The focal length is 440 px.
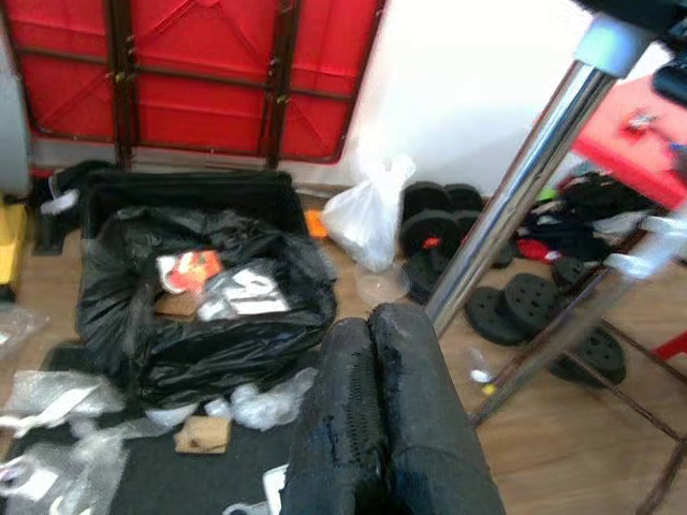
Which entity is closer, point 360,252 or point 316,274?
point 316,274

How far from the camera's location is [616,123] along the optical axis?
0.739m

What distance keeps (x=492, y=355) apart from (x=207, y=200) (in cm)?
84.9

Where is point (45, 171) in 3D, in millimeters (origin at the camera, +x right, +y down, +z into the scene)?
(-793, -223, 1104)

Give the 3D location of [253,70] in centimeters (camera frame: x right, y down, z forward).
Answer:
(-23.9, -45.4, 104.4)

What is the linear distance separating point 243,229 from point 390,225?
44.4 cm

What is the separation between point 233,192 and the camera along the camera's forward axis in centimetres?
98.3

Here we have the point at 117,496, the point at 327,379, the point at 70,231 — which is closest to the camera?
the point at 327,379

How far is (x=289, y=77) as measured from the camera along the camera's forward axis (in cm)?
104.9

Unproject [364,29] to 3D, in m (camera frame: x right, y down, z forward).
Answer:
(0.029, -0.556, 1.051)

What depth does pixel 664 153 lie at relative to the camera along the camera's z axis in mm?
693

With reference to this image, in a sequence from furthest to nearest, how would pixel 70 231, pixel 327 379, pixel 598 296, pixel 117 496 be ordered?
pixel 70 231, pixel 117 496, pixel 598 296, pixel 327 379

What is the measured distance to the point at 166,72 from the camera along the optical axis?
39.15 inches

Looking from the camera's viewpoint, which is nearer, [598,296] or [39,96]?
[598,296]

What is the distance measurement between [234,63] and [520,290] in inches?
39.83

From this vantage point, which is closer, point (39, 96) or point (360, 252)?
point (39, 96)

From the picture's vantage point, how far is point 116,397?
0.828m

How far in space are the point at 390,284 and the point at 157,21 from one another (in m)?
0.856

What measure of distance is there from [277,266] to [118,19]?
1.997ft

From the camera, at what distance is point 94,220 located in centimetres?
84.6

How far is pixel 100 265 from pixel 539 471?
3.406ft

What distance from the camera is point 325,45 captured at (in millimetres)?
1056

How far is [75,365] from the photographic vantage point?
857 mm
